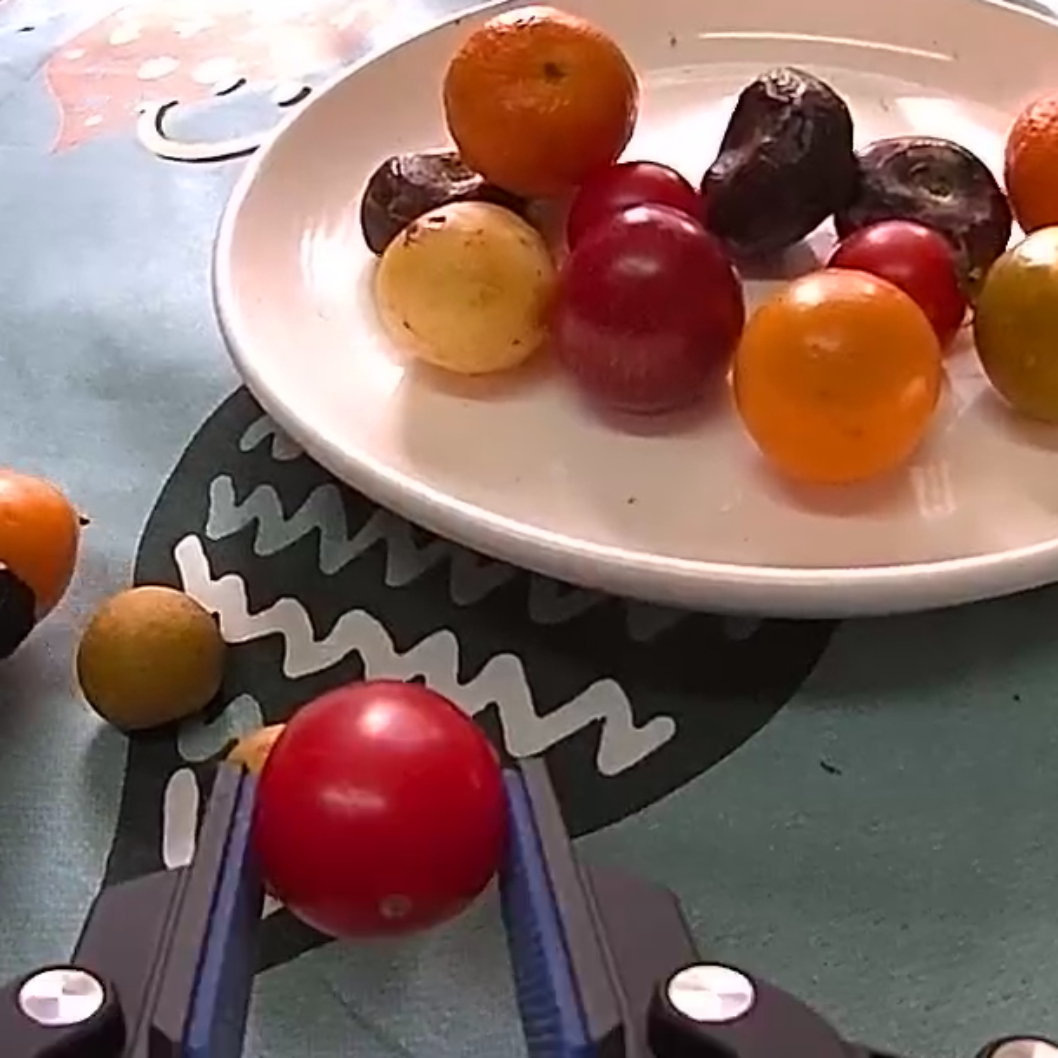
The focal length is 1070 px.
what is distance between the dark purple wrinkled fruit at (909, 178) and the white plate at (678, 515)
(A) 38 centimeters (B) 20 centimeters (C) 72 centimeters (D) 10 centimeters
D
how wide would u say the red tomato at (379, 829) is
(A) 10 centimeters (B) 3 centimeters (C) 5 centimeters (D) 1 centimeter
B
